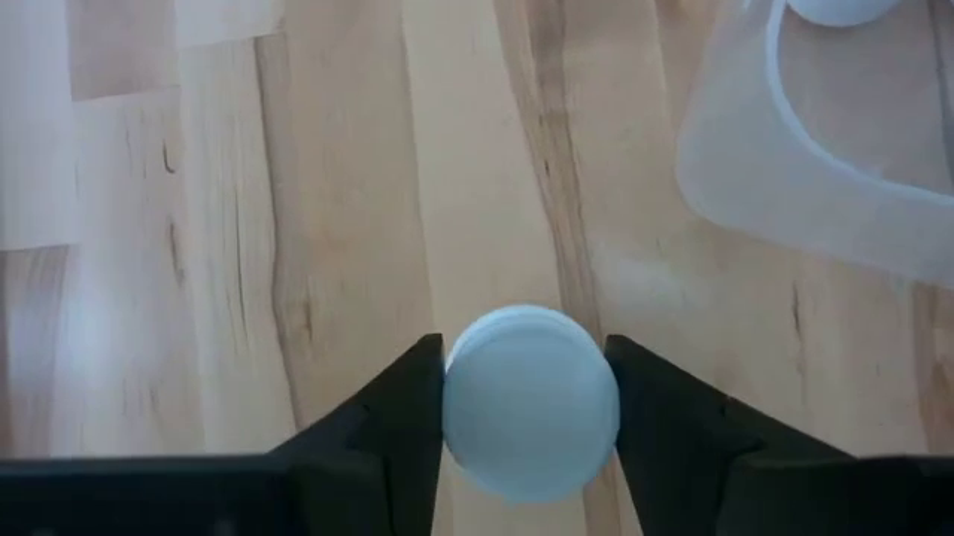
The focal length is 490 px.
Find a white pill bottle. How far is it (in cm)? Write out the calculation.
Pixel: (529, 401)
Edge pixels: (443, 403), (619, 403)
Size in pixels = 619 - 443 = 176 px
Actual size ~ 3.1 cm
Depth = focal length * actual size / size in pixels = 490 * 3.1 / 176 = 8.6 cm
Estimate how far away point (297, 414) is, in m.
0.168
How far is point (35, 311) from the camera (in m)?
0.180
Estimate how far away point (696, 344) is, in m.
0.155
